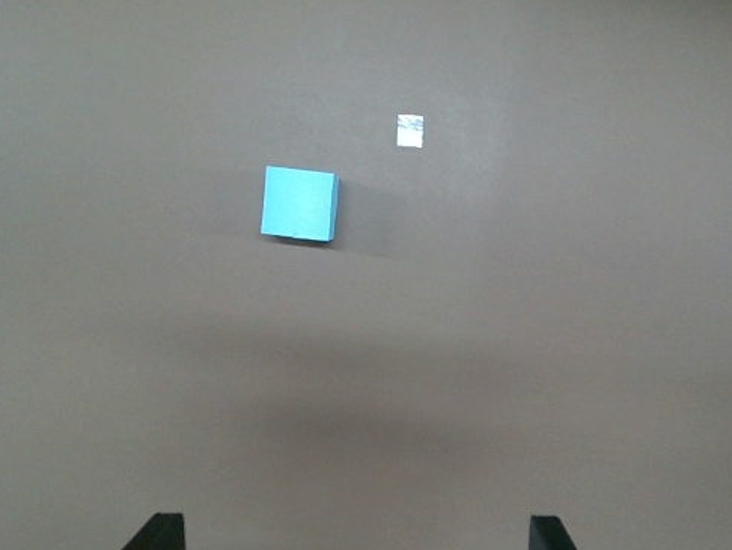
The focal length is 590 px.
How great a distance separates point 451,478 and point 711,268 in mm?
346

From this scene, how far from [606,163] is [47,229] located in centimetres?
56.0

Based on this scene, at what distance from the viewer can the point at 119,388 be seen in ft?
2.015

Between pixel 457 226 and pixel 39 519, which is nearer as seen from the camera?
pixel 457 226

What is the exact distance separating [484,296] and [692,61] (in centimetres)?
30.2

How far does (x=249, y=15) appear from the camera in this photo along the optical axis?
1.873 feet

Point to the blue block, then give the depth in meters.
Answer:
(298, 205), 0.548 meters

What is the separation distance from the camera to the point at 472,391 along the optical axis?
0.599 meters

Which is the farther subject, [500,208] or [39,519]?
[39,519]

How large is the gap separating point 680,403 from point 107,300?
0.604 meters

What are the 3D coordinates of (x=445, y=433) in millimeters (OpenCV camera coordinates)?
(83, 167, 604)

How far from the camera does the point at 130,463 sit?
24.46 inches

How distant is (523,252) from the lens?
0.583 metres

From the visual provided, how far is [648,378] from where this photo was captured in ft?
1.935

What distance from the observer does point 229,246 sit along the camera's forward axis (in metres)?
0.595

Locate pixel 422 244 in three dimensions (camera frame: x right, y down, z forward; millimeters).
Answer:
(57, -30, 587)

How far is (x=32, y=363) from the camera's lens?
0.616 m
